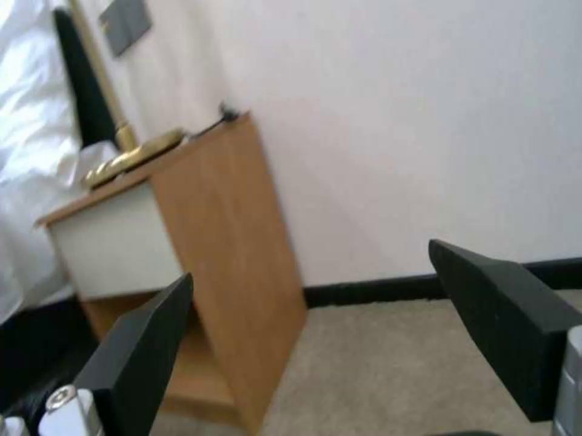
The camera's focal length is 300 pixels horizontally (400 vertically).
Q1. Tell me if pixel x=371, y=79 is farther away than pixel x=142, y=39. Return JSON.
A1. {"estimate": false}

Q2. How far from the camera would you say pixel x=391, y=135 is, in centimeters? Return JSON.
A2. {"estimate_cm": 60.0}

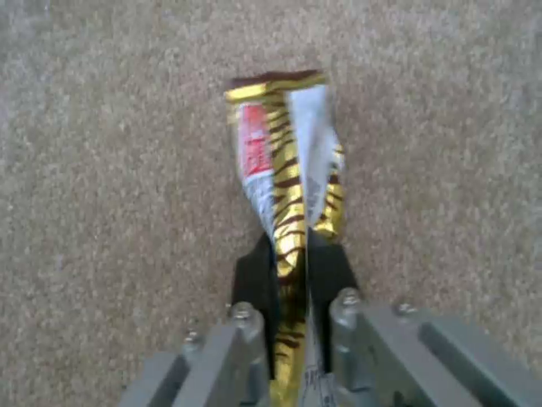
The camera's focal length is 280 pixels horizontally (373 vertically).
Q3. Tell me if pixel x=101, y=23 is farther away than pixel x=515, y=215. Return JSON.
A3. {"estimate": true}

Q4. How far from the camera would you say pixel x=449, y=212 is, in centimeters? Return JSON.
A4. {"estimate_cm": 12.3}

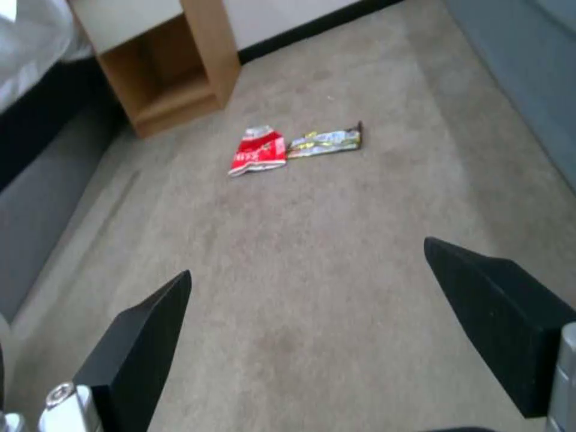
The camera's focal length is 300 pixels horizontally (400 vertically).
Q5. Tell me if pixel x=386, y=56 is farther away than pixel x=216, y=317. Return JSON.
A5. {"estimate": true}

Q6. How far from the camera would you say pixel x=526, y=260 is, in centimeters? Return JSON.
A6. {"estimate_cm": 40.7}

